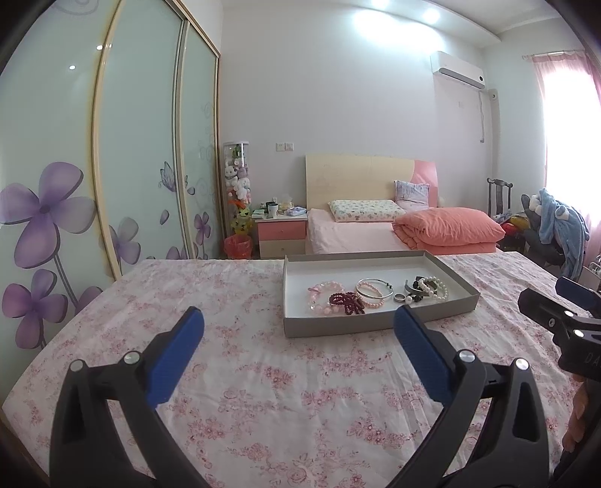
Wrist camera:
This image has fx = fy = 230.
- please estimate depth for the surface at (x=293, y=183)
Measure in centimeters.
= 226.0
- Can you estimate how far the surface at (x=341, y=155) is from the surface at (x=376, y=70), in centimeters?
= 111.6
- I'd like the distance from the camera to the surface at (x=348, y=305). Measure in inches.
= 13.5
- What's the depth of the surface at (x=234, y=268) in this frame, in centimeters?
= 49.2
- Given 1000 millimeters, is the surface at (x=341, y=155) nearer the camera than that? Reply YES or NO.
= NO.
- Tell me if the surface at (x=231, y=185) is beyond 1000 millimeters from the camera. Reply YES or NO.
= YES.
